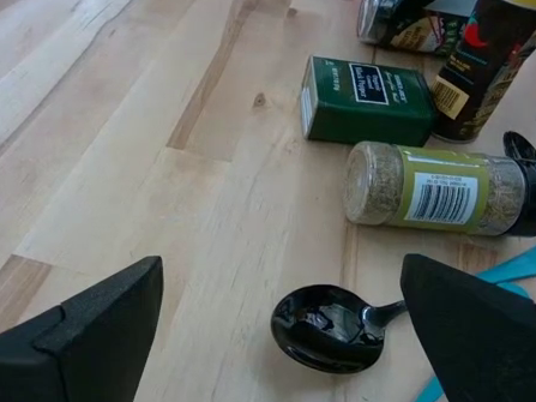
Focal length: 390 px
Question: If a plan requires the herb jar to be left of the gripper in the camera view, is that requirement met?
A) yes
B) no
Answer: B)

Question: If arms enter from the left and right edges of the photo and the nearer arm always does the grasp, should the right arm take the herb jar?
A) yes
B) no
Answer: A)

